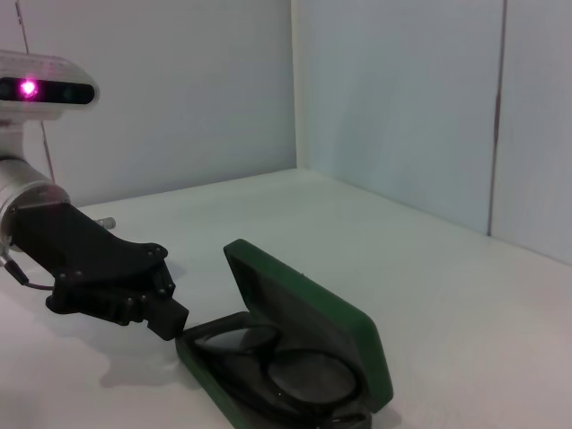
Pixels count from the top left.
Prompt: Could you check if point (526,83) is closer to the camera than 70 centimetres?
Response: yes

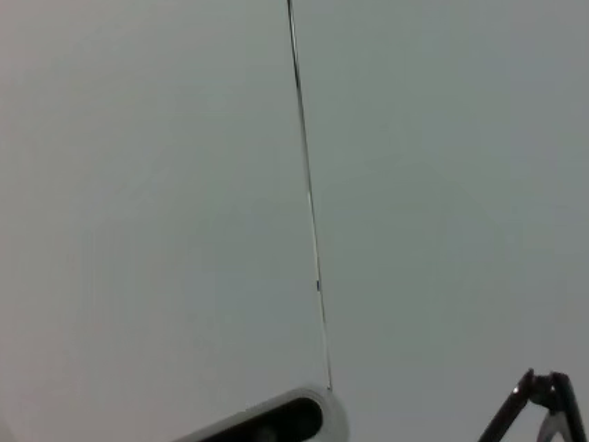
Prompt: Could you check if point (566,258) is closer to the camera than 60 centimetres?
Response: no

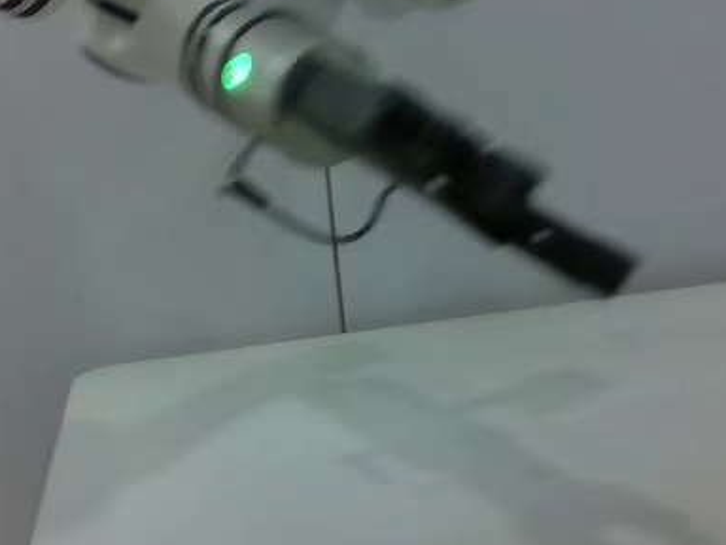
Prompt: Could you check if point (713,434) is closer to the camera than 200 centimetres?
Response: yes

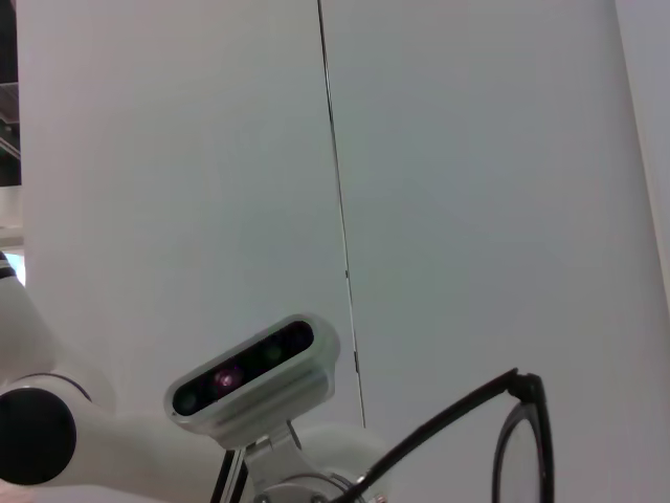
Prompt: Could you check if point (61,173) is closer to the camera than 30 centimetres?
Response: no

